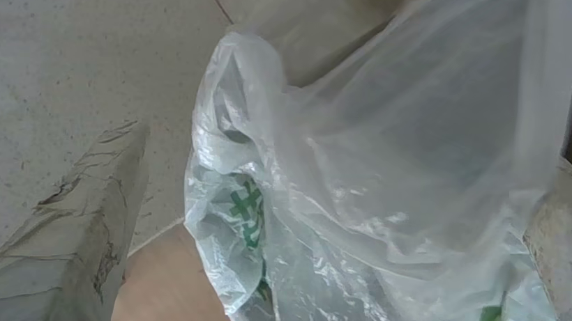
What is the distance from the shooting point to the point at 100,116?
477mm

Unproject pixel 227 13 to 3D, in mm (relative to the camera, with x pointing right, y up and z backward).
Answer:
(-78, 194, -599)

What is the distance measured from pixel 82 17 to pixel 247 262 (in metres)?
0.387

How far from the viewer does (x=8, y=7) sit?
1.520 feet

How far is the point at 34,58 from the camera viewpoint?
46.1 cm

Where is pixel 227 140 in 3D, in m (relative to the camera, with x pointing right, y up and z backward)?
(-0.023, 0.007, -0.171)

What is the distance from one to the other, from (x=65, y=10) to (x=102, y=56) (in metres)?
0.063

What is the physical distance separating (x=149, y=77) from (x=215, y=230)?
33.1cm

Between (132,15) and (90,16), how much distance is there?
4.9 cm

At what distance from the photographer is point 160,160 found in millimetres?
500

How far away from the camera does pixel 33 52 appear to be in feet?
1.516

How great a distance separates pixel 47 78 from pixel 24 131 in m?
0.063

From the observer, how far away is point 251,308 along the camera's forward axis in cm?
26.5

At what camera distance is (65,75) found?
472 millimetres

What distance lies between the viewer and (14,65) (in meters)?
0.448

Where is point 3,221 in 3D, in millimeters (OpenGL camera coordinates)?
(-253, -55, -401)

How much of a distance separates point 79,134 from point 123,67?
0.315 feet

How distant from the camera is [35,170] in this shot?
1.403 ft
